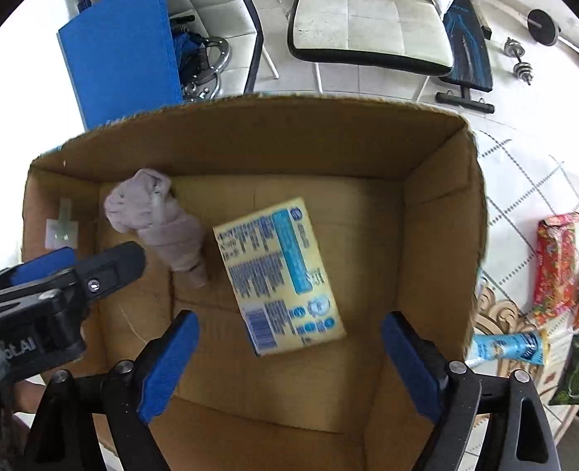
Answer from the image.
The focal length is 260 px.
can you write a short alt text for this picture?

a robot gripper reaches over an open cardboard box with a couple of items inside.

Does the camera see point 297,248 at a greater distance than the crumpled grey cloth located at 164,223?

no

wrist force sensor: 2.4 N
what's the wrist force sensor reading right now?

the wrist force sensor reads 2.4 N.

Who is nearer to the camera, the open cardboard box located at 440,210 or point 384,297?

the open cardboard box located at 440,210

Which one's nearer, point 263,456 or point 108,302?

point 263,456

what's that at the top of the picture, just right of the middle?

a chair with a light seat

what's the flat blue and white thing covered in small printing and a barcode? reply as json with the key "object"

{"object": "printed package"}

